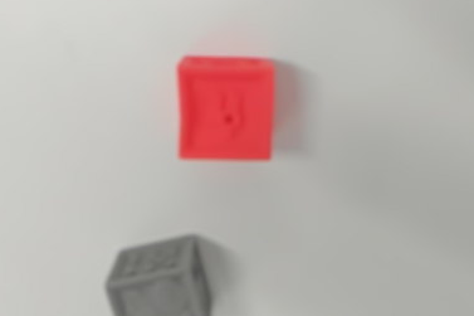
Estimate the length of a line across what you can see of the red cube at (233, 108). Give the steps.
Real size ~ 5.2 cm
Endpoints: (180, 108), (273, 108)
Apparent size = 273 - 180 = 93 px
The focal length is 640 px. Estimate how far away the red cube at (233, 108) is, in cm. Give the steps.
Depth = focal length * real size / apparent size = 640 * 5.2 / 93 = 35.8 cm
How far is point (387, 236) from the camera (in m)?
0.434
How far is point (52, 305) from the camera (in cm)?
44.7
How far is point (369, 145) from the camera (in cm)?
41.6
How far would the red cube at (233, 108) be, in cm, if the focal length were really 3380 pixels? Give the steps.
Depth = focal length * real size / apparent size = 3380 * 5.2 / 93 = 189.0 cm
